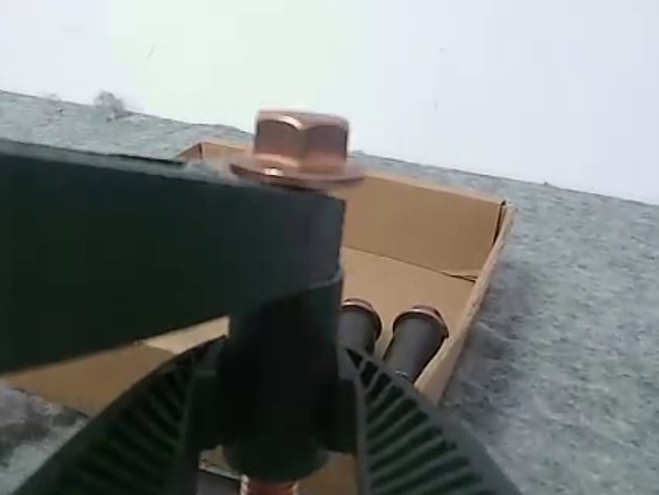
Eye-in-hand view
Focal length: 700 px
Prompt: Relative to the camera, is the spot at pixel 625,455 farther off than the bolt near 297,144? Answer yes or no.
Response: Yes

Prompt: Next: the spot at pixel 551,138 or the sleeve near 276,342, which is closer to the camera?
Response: Looks like the sleeve near 276,342.

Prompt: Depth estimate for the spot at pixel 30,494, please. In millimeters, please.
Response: About 83 millimeters.

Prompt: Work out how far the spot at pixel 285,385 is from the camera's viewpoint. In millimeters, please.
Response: 115 millimeters from the camera.

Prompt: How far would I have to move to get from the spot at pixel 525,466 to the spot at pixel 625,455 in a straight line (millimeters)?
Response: 33 millimeters or so.

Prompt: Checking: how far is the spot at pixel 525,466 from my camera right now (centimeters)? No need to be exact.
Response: Roughly 21 centimeters from the viewpoint.

